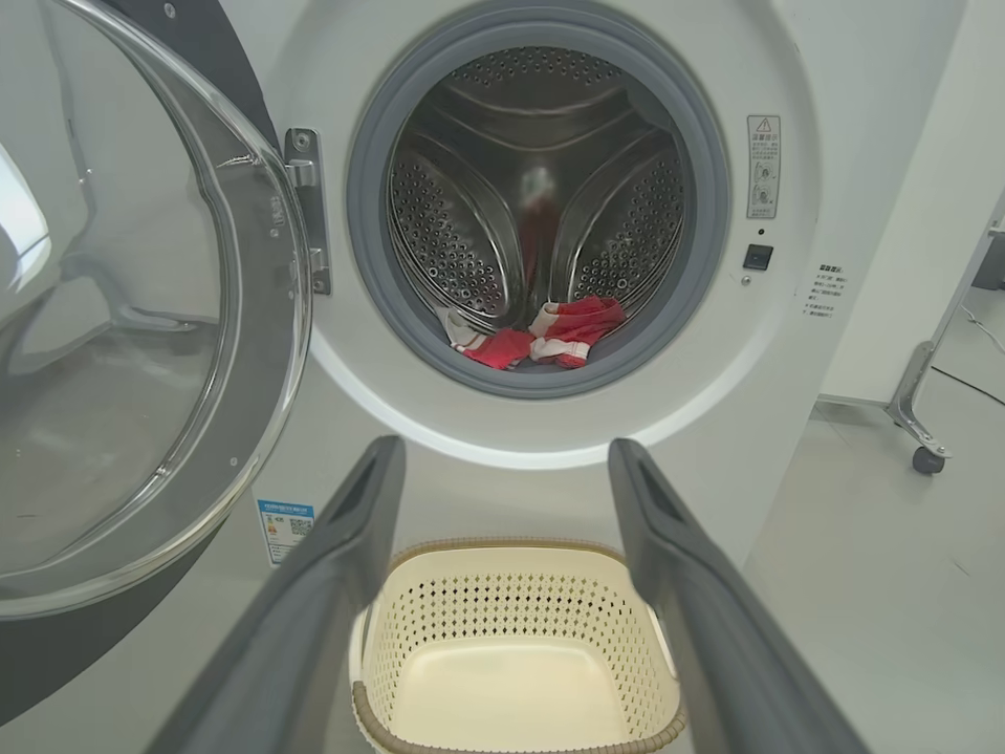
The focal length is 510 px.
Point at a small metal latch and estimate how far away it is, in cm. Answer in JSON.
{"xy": [308, 169], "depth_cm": 41.9}
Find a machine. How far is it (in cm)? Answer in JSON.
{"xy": [187, 192], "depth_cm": 29.1}
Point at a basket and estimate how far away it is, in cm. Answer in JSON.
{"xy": [508, 659], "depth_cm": 58.4}
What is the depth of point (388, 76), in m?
0.40
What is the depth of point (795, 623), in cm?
66.7
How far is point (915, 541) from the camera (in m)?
0.84
